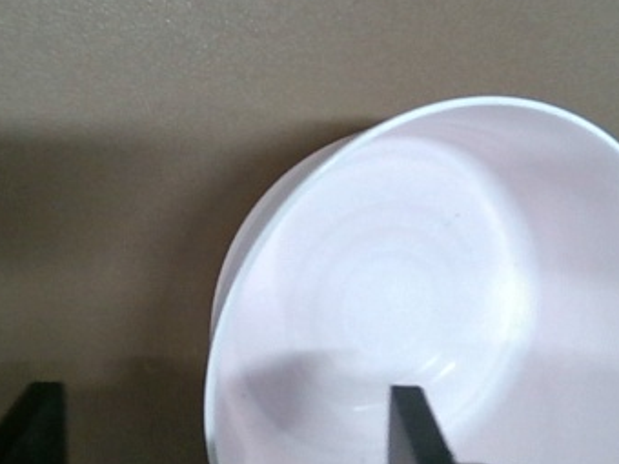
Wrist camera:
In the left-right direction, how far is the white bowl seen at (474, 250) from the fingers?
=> For the white bowl: 0.068 m to the right.
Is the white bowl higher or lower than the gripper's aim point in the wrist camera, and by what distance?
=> The white bowl is 0.029 m up.
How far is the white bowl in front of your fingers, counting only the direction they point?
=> That'd be 0.038 m.
